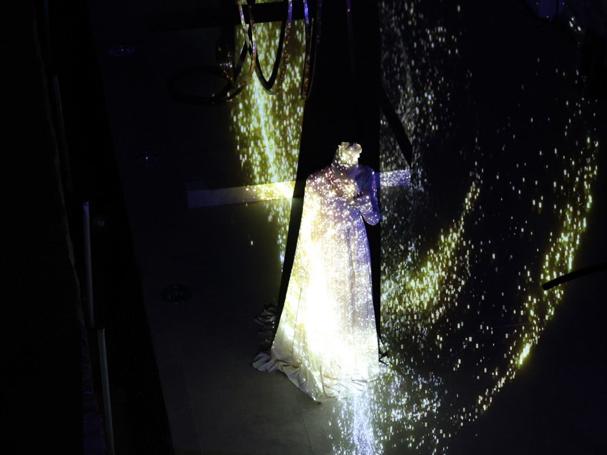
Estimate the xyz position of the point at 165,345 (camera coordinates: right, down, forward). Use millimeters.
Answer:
(-747, 637, 5800)

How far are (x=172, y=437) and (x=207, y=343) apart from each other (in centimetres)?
77

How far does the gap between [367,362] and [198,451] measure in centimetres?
100

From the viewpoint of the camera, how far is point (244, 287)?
624cm

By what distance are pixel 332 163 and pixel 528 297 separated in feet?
5.84

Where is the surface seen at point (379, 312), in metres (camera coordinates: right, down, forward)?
(0.40, 0.45, 5.62)

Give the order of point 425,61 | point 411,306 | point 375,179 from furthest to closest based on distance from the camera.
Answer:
point 425,61, point 411,306, point 375,179

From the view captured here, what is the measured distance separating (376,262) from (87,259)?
1.44 meters

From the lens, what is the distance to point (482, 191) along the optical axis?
7045 mm

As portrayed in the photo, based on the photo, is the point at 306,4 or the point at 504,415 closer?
the point at 504,415

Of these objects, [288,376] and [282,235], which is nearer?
[288,376]

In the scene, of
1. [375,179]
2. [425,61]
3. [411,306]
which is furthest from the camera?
[425,61]

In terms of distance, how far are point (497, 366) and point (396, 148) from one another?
2.38 metres

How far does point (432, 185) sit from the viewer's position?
714cm

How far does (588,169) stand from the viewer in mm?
7264

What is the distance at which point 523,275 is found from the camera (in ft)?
20.7

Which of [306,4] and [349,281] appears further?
[306,4]

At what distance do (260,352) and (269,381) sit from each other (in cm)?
21

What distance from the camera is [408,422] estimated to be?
532 centimetres

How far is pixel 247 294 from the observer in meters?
6.18

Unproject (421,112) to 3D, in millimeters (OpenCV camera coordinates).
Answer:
(889, -874, 7979)

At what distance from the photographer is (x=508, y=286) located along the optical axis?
6.23m

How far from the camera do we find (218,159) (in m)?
7.47
